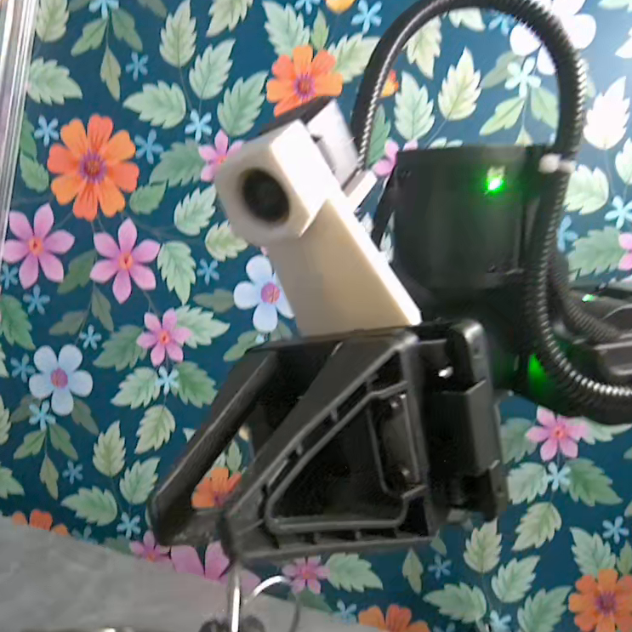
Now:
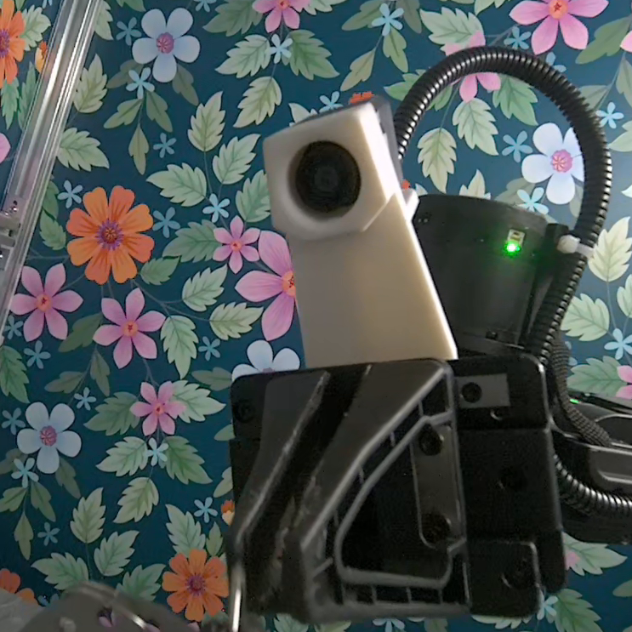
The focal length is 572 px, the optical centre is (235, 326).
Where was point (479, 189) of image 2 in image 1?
[467, 70]
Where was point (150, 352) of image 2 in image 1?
[149, 283]
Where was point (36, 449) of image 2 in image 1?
[49, 393]
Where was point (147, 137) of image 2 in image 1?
[118, 59]
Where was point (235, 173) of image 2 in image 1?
[213, 85]
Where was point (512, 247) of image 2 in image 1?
moved
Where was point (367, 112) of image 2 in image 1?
moved
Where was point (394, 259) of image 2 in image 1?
moved
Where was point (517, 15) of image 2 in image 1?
out of view
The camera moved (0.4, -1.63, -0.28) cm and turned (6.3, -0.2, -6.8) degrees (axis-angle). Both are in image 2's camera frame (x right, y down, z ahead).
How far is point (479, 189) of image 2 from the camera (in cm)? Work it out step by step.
Same point in image 1: (467, 70)
Lens distortion: small, but non-square pixels can throw off triangulation
Depth ≈ 68.6 cm
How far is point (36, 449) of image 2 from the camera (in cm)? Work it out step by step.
Same point in image 1: (49, 393)
Lens distortion: small, but non-square pixels can throw off triangulation
Depth ≈ 76.4 cm
